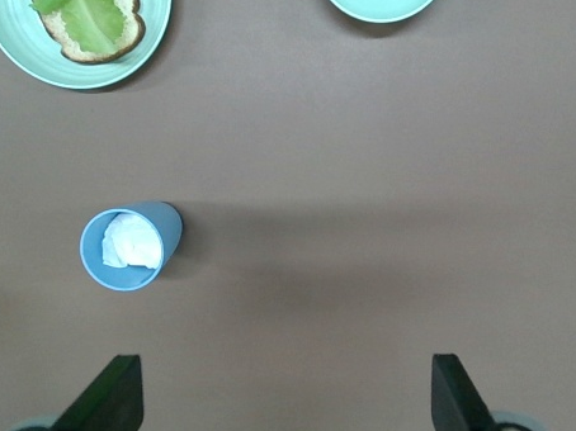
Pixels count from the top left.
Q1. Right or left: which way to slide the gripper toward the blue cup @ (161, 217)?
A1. left

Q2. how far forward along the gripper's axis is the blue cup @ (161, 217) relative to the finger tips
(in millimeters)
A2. 334

